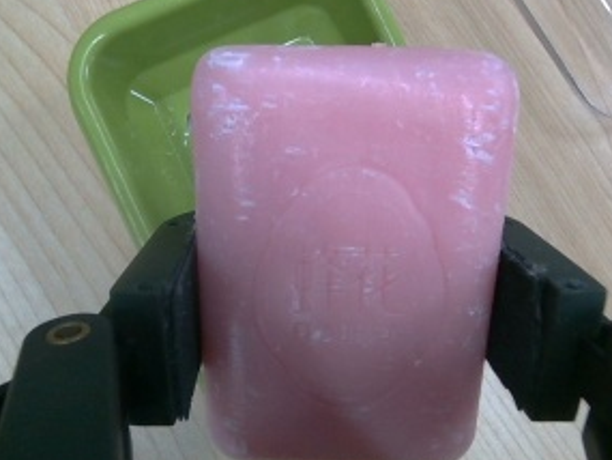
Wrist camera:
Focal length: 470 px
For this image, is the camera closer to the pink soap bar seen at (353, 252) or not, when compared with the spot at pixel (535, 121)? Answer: yep
